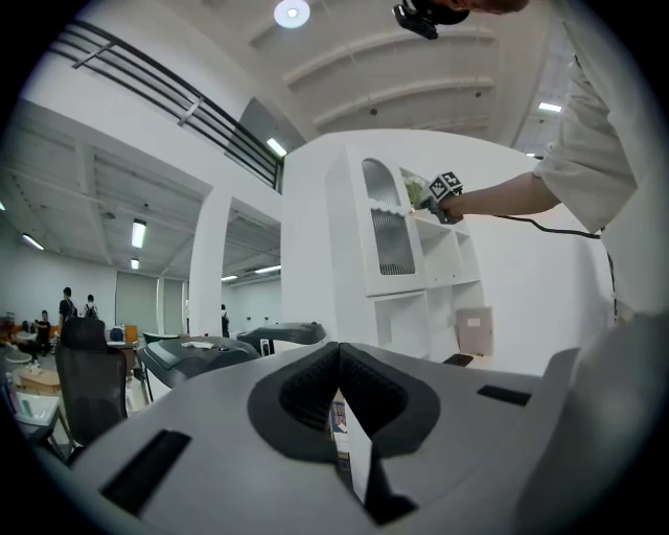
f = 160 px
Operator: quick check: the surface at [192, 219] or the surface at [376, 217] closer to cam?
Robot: the surface at [376, 217]
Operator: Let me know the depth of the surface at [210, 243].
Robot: 1.16 m
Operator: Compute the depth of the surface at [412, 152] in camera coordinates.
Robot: 1.41 m
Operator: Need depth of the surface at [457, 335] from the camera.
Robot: 0.97 m
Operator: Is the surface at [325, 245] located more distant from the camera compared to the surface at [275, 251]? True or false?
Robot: false
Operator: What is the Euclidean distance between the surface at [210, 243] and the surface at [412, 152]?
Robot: 2.20 m
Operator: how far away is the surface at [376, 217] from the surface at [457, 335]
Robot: 1.13 m
